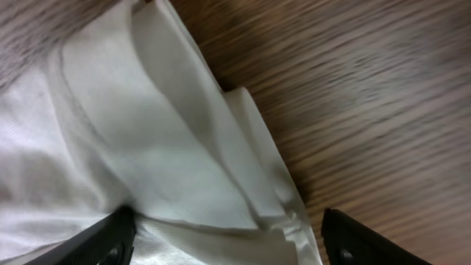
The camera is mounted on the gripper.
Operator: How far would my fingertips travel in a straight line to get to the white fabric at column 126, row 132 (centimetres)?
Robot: It's 5.2 centimetres.
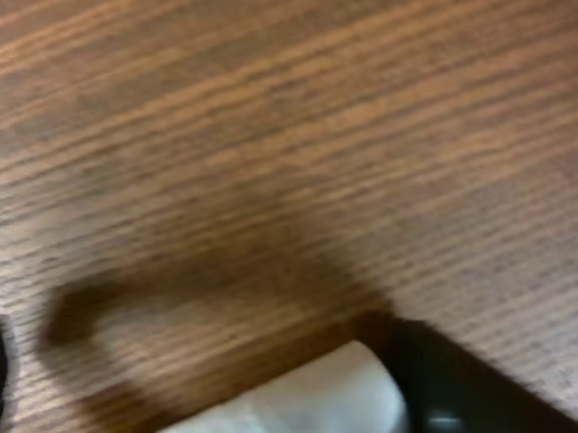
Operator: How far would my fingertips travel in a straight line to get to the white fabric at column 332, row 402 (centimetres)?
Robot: It's 2.3 centimetres.
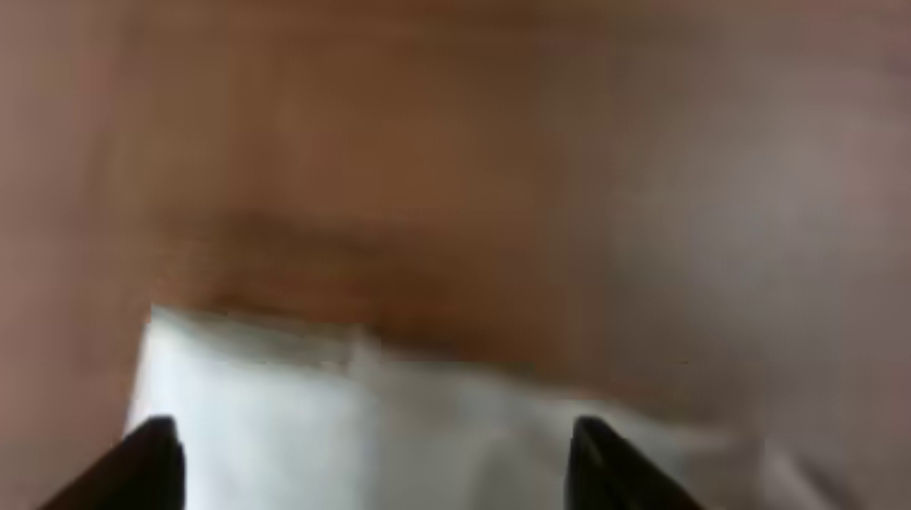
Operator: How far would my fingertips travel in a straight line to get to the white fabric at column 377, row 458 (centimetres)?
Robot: It's 11.3 centimetres.
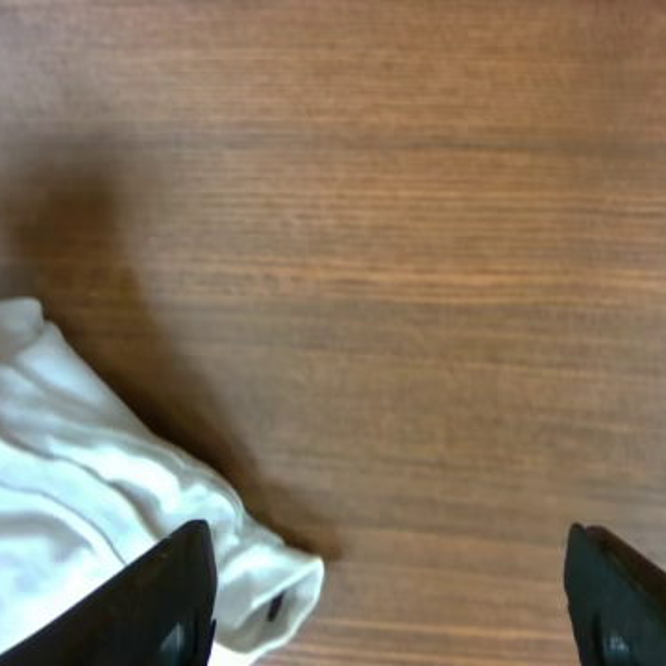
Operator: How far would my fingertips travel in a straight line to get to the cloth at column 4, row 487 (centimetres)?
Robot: It's 16.2 centimetres.
